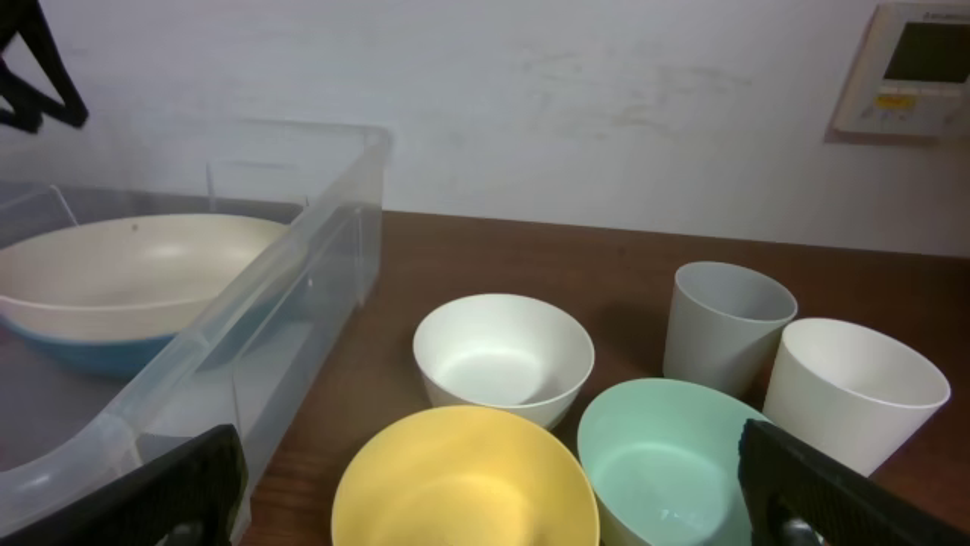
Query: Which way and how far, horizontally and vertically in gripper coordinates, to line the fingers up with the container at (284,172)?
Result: 187 millimetres left, then 35 millimetres down
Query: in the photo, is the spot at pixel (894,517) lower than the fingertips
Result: yes
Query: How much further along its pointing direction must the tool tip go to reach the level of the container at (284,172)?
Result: 385 millimetres
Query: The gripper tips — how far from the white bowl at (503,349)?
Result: 287 millimetres
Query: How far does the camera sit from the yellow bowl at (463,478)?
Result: 279 millimetres
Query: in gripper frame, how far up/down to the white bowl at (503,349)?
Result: 142 millimetres down
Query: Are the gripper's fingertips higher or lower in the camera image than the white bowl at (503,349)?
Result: lower
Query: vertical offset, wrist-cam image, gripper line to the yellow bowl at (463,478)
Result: 152 millimetres down
